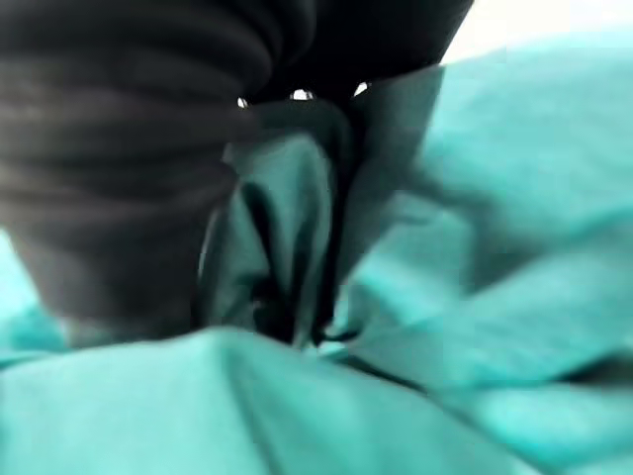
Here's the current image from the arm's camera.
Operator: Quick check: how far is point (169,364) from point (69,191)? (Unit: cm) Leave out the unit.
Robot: 5
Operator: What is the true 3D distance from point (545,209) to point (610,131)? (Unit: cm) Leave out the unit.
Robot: 3
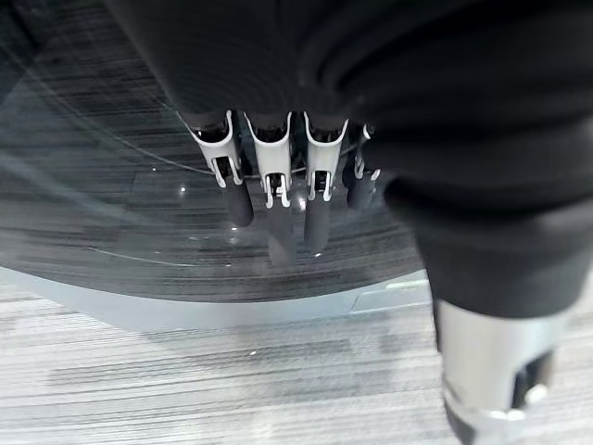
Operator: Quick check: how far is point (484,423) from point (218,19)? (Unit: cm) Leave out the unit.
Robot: 11
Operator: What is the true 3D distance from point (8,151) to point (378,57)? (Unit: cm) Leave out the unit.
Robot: 35
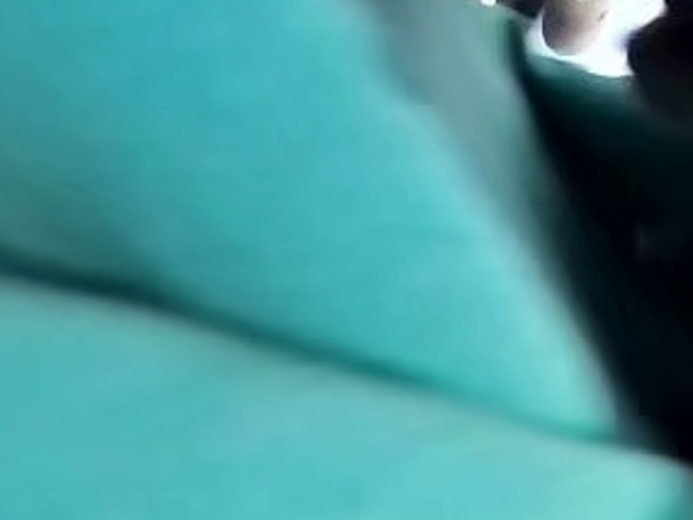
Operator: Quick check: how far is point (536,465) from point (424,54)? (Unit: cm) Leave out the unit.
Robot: 4
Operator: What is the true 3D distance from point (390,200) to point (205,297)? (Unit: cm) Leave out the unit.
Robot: 2
